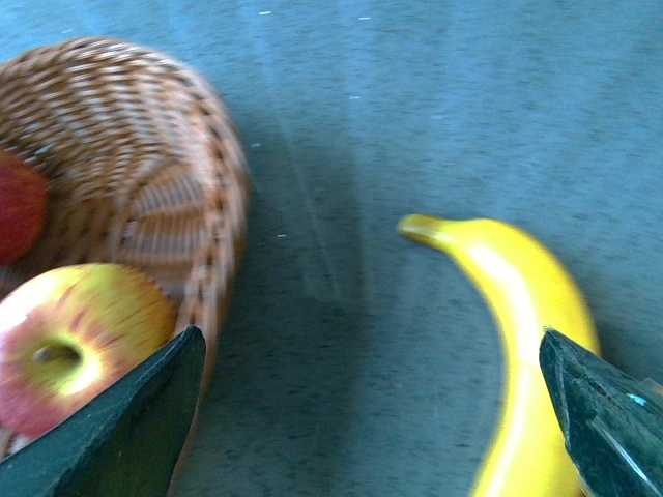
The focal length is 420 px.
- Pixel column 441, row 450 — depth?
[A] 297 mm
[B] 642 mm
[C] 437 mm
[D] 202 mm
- [D] 202 mm
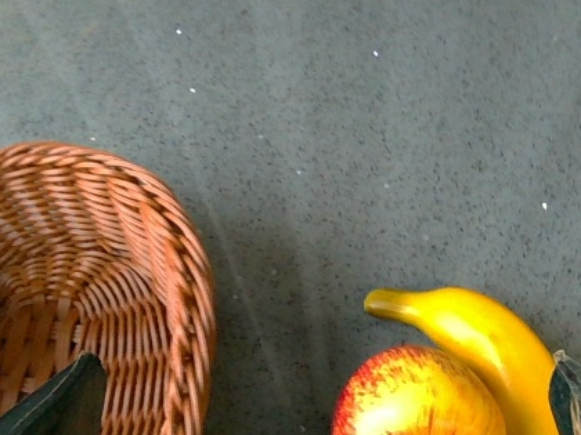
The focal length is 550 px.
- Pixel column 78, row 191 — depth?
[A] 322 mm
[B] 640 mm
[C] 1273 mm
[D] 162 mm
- [A] 322 mm
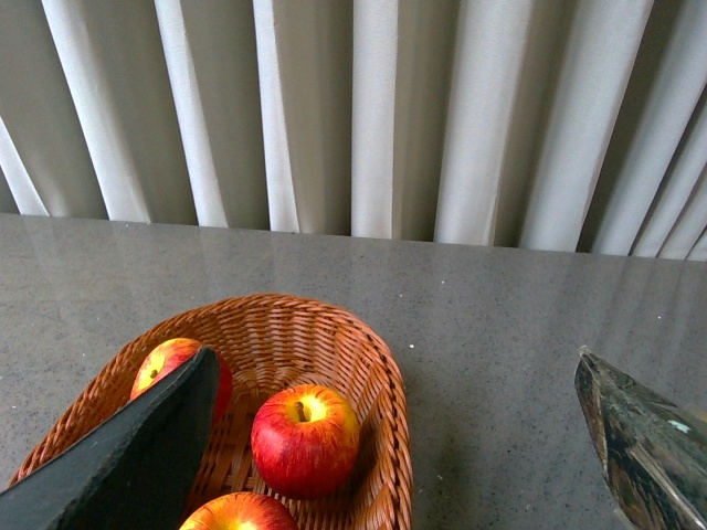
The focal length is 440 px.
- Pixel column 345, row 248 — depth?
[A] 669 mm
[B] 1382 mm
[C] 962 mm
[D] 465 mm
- [A] 669 mm
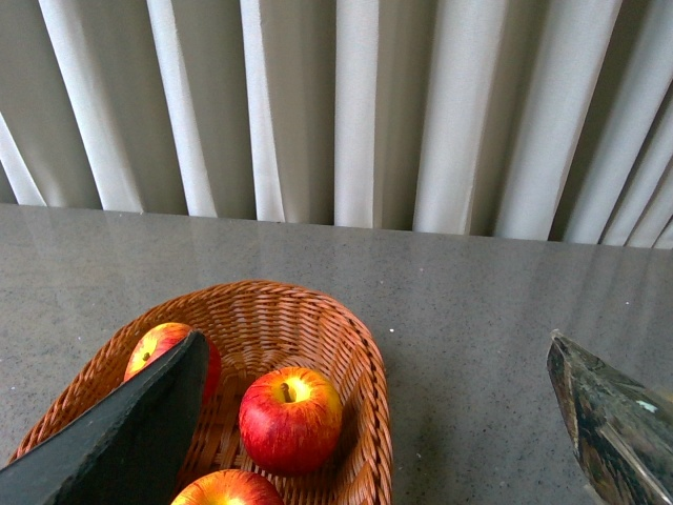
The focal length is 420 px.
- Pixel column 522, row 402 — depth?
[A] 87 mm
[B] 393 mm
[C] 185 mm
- [B] 393 mm
